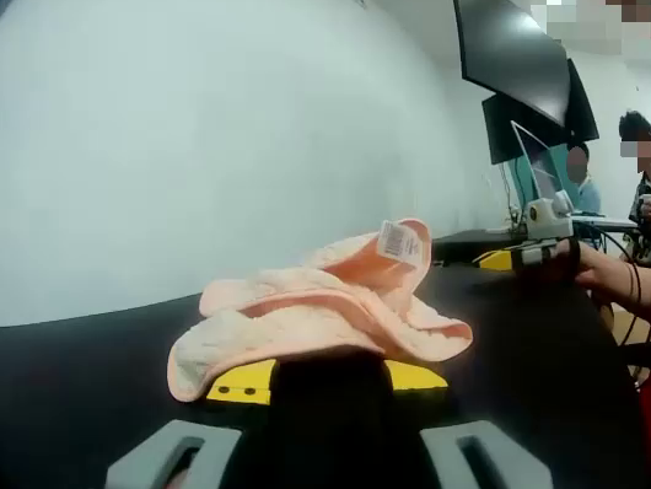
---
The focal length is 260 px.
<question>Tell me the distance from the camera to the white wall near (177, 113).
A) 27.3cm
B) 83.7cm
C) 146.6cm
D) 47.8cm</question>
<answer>D) 47.8cm</answer>
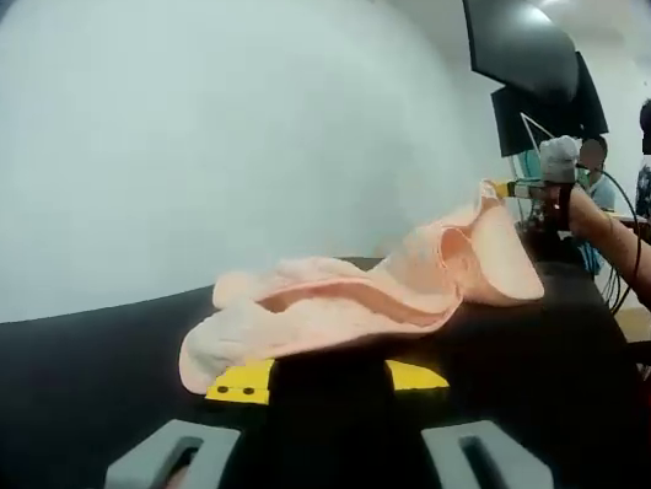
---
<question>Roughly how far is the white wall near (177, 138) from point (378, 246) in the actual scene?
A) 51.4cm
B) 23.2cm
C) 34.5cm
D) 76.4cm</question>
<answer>D) 76.4cm</answer>
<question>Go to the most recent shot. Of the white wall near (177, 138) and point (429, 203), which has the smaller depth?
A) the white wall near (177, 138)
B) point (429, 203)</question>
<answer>A) the white wall near (177, 138)</answer>
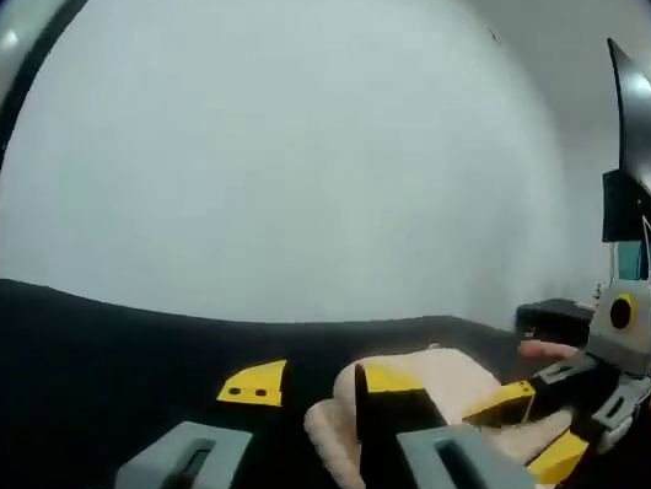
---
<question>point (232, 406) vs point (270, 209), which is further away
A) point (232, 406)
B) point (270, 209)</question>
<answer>B) point (270, 209)</answer>
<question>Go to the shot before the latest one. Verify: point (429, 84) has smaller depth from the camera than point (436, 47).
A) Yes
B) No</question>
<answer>A) Yes</answer>
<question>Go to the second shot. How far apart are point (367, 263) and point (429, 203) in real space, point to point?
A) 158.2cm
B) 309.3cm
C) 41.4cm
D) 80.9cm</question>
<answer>D) 80.9cm</answer>
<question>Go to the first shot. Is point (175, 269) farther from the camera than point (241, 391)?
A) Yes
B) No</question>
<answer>A) Yes</answer>
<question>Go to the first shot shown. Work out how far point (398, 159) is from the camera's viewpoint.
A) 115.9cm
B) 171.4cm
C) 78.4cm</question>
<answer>A) 115.9cm</answer>
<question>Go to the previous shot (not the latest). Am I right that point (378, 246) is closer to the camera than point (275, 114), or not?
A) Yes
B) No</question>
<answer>B) No</answer>
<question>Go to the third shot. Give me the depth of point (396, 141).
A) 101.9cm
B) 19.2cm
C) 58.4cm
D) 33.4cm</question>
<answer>C) 58.4cm</answer>
